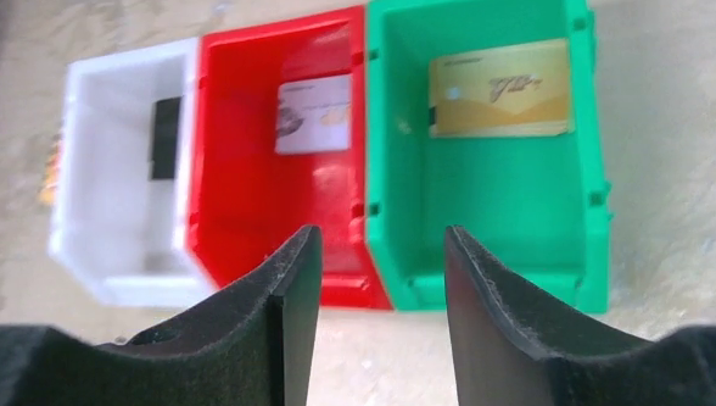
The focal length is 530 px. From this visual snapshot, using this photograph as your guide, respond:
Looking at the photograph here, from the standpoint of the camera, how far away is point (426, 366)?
0.34 meters

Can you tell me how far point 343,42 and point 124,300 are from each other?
25.0 centimetres

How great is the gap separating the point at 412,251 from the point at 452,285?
0.629 feet

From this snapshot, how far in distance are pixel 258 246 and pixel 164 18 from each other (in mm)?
243

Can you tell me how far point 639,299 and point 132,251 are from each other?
36.9 centimetres

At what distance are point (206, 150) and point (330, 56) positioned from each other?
0.10 metres

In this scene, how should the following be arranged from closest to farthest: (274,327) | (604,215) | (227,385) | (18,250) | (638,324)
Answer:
(227,385) < (274,327) < (604,215) < (638,324) < (18,250)

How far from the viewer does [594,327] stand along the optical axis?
0.253ft

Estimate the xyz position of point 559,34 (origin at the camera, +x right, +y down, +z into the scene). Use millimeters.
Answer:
(126, -105, 319)

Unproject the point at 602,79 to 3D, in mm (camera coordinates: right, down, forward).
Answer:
(154, -77, 321)

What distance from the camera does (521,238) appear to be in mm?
325

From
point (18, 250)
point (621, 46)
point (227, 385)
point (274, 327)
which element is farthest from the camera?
point (18, 250)

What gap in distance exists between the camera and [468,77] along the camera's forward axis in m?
0.34

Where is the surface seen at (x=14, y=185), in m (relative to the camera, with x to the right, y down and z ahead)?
(-0.334, -0.017, 0.529)

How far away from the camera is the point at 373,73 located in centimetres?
29.6

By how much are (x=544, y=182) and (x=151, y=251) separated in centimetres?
31.2

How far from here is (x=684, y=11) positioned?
0.31 m

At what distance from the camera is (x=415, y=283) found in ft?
0.99

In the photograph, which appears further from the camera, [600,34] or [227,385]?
[600,34]

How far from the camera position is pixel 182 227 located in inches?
13.20

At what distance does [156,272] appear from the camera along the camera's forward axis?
0.44m

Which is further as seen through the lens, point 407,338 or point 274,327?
point 407,338
